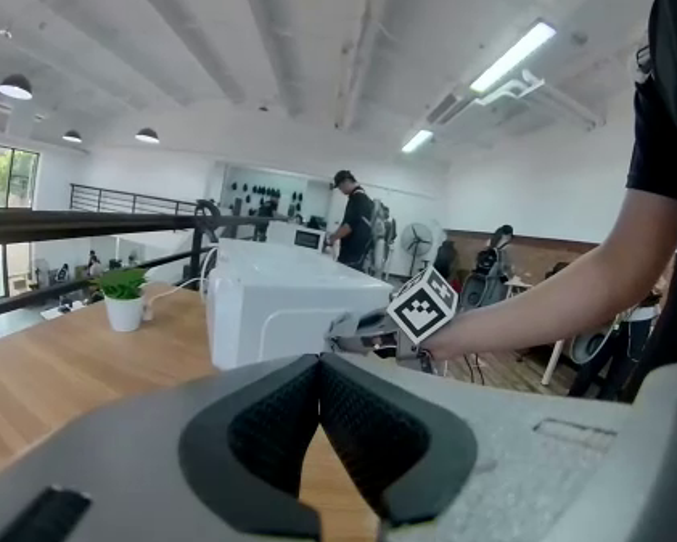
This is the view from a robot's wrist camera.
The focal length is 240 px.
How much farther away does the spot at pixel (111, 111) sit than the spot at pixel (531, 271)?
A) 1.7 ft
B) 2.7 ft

B

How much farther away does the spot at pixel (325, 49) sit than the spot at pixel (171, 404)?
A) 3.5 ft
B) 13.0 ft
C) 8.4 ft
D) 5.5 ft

C

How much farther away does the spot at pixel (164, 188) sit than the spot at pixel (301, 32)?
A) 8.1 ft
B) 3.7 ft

A

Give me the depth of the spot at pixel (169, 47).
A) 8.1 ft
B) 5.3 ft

A

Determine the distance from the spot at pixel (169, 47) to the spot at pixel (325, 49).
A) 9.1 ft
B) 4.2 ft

A

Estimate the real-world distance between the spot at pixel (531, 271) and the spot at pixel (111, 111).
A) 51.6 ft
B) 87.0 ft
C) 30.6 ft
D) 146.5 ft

C

